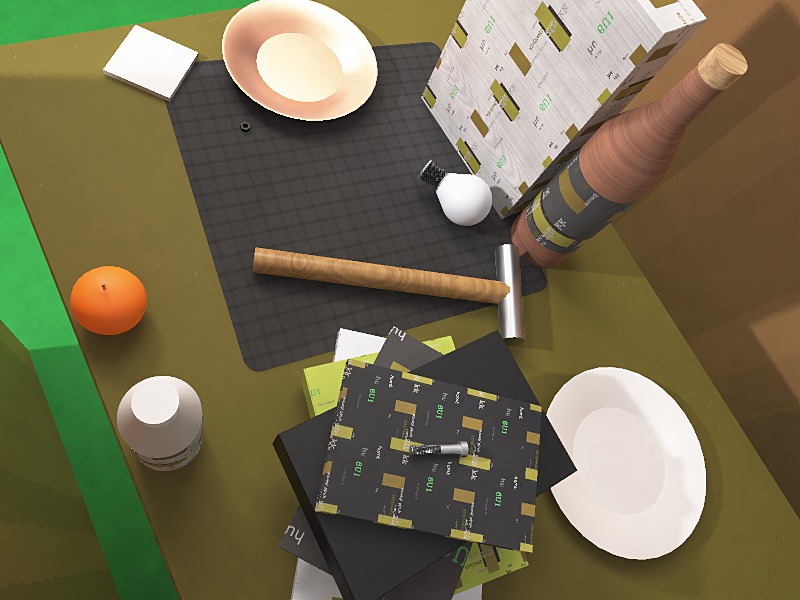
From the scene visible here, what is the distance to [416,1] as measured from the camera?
82.1 centimetres

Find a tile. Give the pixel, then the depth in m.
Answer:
(151, 63), 0.660 m

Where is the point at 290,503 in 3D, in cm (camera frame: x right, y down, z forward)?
(-9.8, 18.2, 54.1)

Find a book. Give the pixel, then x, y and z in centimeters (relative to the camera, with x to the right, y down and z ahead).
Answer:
[432,483], at (2.5, 14.2, 46.9)

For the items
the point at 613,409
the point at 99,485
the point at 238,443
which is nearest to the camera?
the point at 238,443

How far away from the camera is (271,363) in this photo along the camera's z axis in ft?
1.910

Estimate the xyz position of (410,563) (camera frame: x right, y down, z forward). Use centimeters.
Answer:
(0.8, 19.8, 45.6)

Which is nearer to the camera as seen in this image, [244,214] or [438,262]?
[244,214]

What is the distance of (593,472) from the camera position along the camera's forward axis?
631 mm

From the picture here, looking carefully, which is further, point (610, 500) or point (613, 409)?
point (613, 409)

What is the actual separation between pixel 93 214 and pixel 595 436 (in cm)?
55.8

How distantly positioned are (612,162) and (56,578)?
0.849m

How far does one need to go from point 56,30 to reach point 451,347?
162.5 centimetres

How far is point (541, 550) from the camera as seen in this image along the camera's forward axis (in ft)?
1.934

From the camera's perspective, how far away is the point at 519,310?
0.652m

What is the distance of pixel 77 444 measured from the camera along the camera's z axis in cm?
128.7

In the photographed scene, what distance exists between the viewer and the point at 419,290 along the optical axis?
637 millimetres

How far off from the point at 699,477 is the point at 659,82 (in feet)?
1.979

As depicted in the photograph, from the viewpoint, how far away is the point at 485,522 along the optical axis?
47.0 cm
